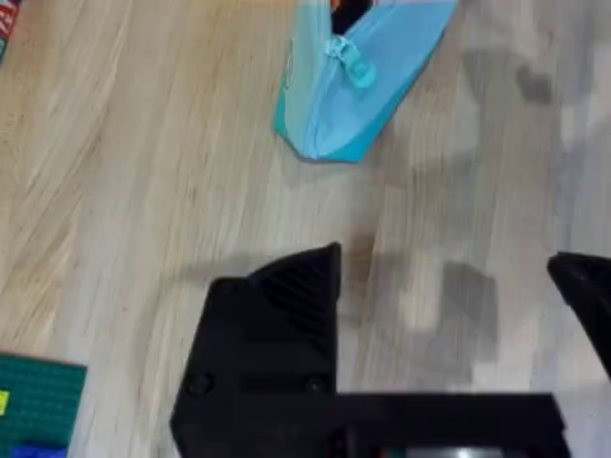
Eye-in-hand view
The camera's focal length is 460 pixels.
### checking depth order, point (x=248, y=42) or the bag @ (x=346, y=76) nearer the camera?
the bag @ (x=346, y=76)

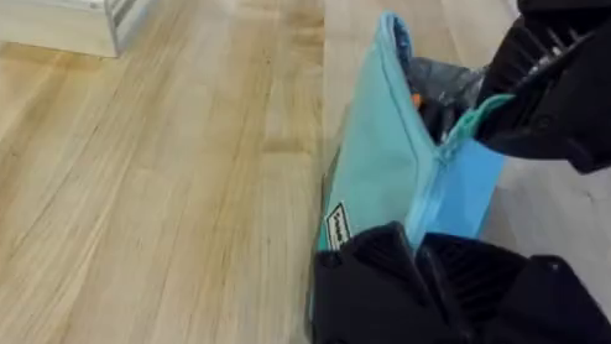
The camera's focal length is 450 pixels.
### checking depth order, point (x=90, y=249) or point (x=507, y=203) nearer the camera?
point (x=90, y=249)

